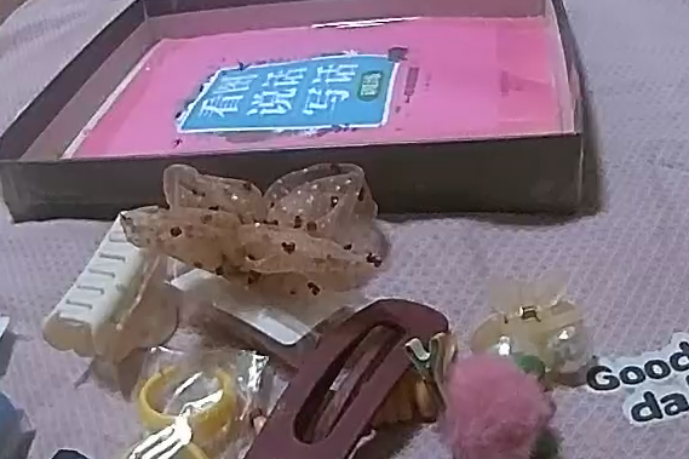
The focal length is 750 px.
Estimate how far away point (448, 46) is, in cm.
46.3
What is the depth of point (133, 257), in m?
0.294
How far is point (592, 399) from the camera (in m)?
0.260
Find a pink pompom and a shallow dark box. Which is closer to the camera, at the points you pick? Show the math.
Pink pompom: pixel (495, 419), depth ~ 23.1 cm
Shallow dark box: pixel (535, 173), depth ~ 31.9 cm
Compare the depths: 23.1 < 31.9
Answer: pink pompom
